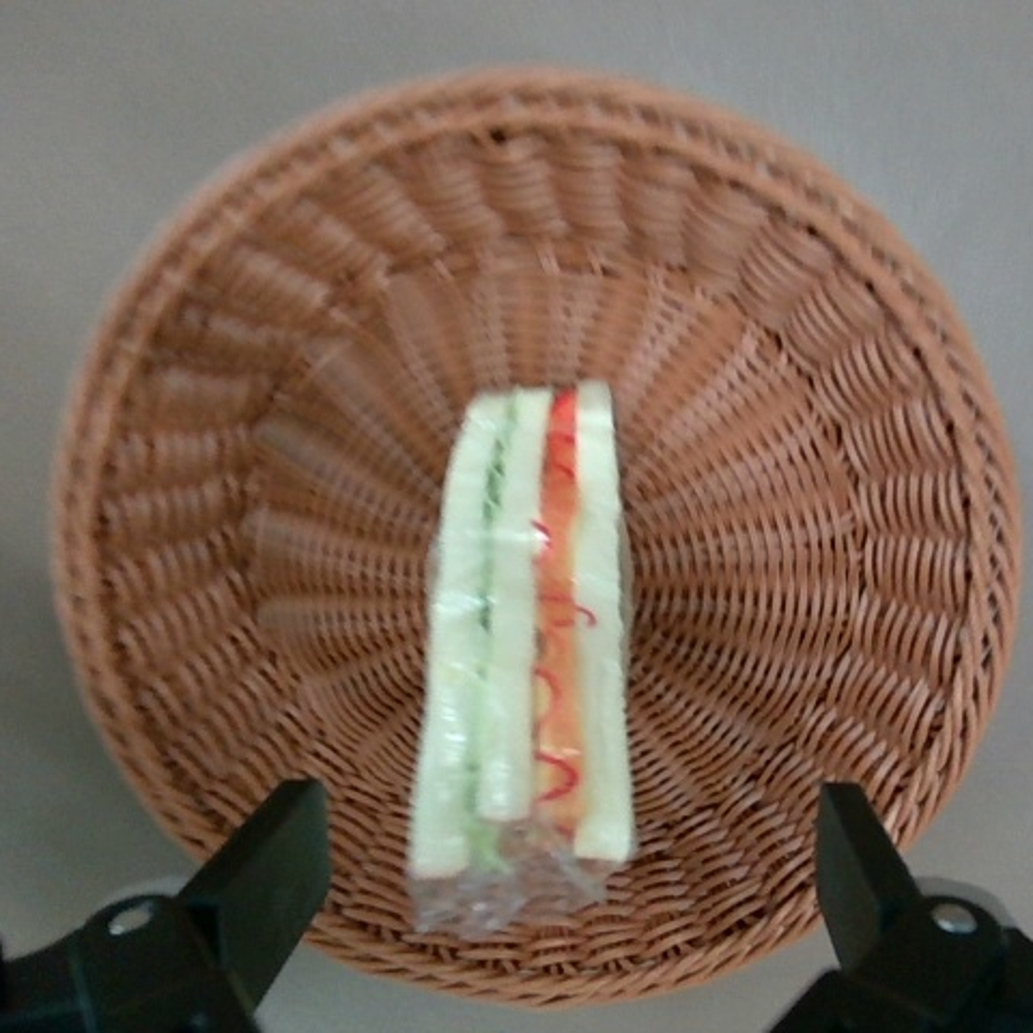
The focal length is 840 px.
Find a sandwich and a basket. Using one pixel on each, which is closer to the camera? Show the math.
Sandwich: pixel (530, 625), depth: about 20.4 cm
Basket: pixel (853, 539), depth: about 28.9 cm
Comparison: 20.4 < 28.9
Answer: sandwich
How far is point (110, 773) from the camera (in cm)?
33.1
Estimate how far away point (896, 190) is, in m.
0.273
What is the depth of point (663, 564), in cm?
29.3
